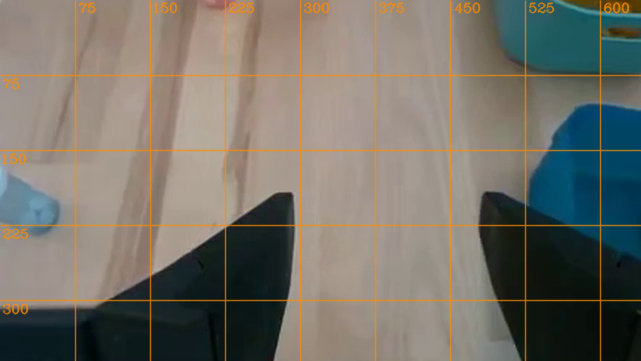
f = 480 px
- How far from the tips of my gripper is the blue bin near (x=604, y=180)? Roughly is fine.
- 240 millimetres.
